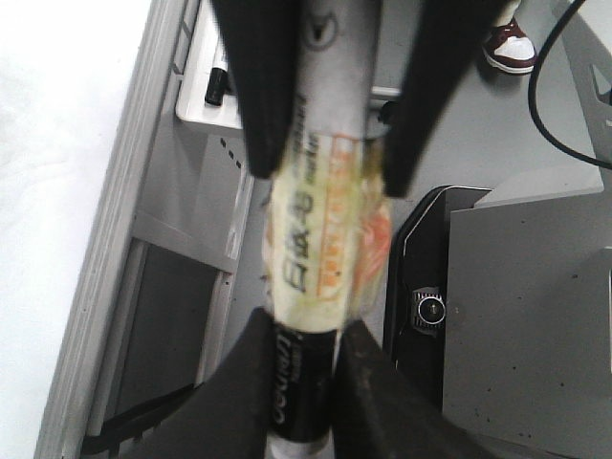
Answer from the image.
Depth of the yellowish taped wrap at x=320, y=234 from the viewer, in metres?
About 0.089 metres
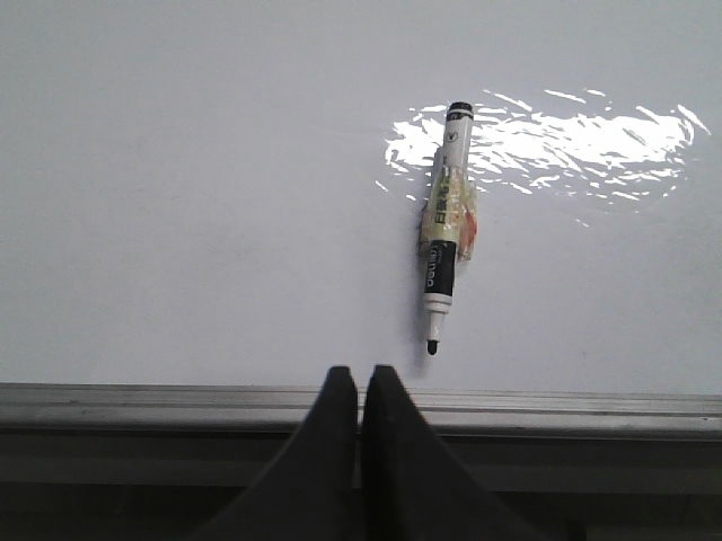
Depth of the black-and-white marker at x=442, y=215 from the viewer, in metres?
About 0.281 metres
